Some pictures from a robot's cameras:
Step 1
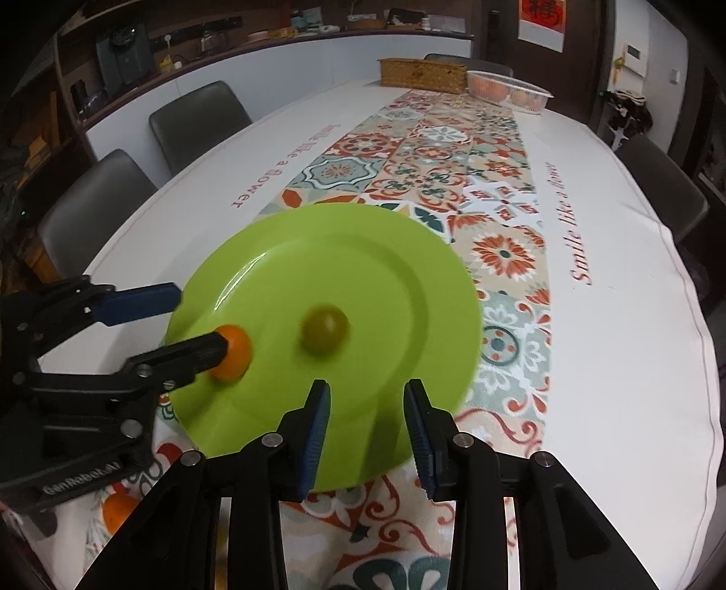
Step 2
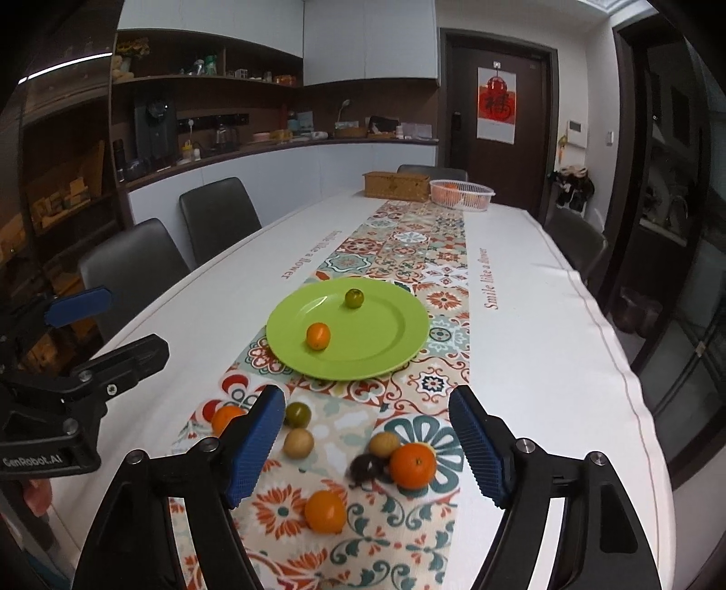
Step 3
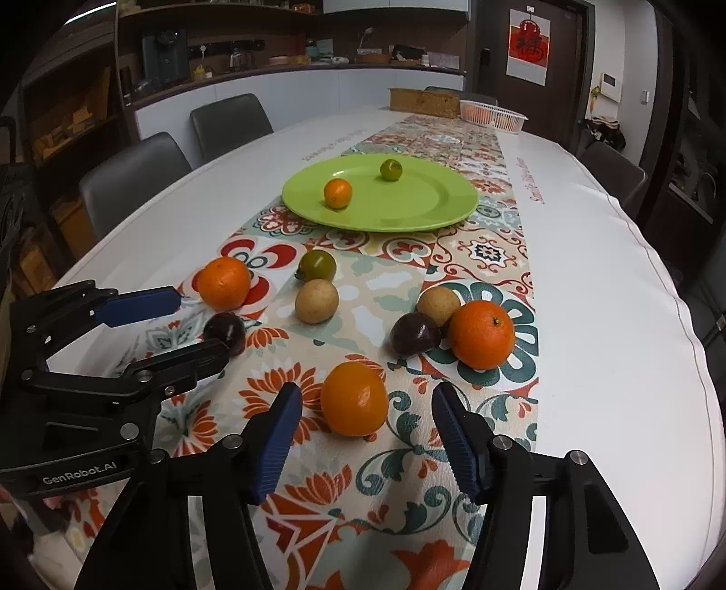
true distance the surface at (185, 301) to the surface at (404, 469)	8.0 inches
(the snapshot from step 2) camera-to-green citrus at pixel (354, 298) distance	15.9 inches
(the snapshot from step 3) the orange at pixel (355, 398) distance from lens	4.7 inches
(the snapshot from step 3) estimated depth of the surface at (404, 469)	4.7 inches
